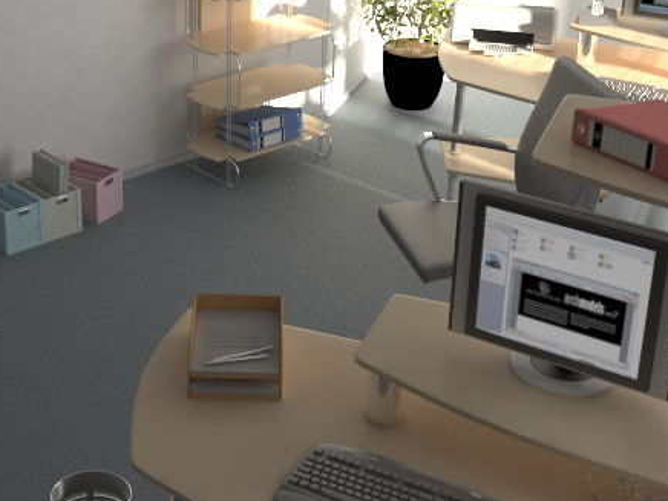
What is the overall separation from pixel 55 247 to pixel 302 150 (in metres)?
1.50

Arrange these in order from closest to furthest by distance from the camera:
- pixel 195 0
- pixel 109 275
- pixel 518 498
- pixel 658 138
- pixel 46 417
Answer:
pixel 658 138
pixel 518 498
pixel 46 417
pixel 109 275
pixel 195 0

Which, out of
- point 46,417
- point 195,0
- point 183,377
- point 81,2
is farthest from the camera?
point 195,0

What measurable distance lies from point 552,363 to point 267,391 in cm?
67

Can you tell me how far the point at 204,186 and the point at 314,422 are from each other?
3084mm

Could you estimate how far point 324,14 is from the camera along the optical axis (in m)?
6.20

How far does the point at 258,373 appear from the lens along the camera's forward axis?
3222mm

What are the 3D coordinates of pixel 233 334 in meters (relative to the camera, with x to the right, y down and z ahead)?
(-0.25, 0.21, 3.37)

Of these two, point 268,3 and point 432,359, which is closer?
point 432,359

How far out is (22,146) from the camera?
572cm

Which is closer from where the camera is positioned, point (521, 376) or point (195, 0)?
point (521, 376)

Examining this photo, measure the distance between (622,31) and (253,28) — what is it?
1.69 metres

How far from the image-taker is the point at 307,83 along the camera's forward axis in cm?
629

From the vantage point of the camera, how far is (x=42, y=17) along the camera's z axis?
5559mm

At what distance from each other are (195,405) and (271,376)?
0.19 m

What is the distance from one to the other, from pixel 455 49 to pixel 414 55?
1280 mm

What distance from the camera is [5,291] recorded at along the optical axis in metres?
5.17

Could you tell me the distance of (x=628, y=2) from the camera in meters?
5.48

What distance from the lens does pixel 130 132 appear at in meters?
6.13

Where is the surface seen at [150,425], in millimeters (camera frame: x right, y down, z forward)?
(-422, 401, 3134)

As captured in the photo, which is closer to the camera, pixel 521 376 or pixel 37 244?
pixel 521 376

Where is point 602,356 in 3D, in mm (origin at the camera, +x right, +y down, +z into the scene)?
(572, 223, 2983)

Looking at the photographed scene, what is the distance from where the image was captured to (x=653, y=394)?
2.97 metres
